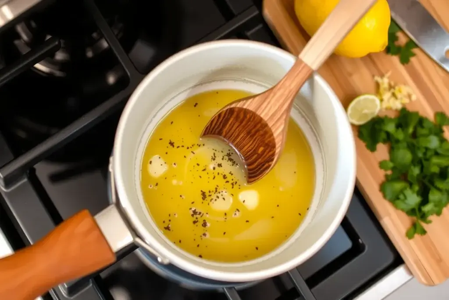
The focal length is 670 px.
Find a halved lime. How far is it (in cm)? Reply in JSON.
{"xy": [363, 109], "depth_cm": 64.3}
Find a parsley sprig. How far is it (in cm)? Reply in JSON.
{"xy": [398, 49], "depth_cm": 66.4}
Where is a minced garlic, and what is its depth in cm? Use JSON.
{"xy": [393, 93], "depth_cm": 66.0}
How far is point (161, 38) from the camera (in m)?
0.64
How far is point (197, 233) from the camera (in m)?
0.60
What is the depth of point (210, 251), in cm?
59.2
